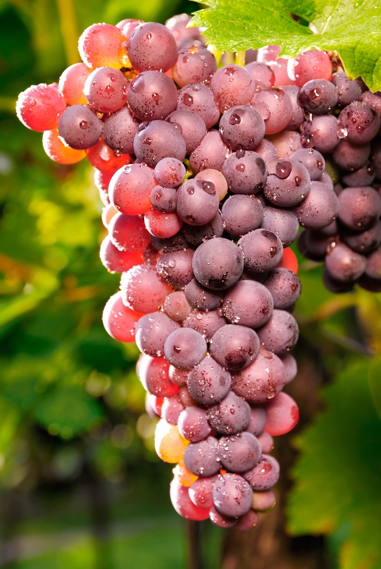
(1) The grape bunch seen at (207, 233), length end to end? Reply in plain English.
Solution: A ruler laid along the grape bunch seen at (207, 233) would read about 17.5 cm.
(2) The grape bunch seen at (207, 233) — how wide is it in reality? Reply in plain English.
Solution: The grape bunch seen at (207, 233) measures 9.3 cm across.
(3) In the real world, how wide is the orange-tinged grape seen at (100, 46)? Reply in plain English.
Solution: The physical width of the orange-tinged grape seen at (100, 46) comes out to 1.5 cm.
(4) What depth does the camera see the grape bunch seen at (207, 233) at? Reply in plain English.
Solution: Along the camera's viewing axis, the grape bunch seen at (207, 233) is 24.9 cm out.
